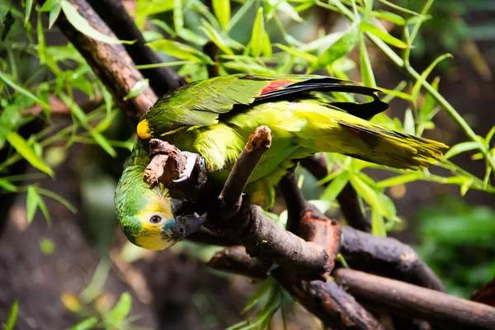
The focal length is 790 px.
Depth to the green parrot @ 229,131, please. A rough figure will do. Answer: 71 cm from the camera.
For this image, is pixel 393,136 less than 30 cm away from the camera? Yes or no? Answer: no
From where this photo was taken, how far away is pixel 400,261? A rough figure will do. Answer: About 89 cm.
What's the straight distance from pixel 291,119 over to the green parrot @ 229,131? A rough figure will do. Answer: Best guess: 6 cm.
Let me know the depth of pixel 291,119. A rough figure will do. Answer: 70 cm.
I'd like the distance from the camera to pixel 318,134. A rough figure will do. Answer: About 70 cm from the camera.
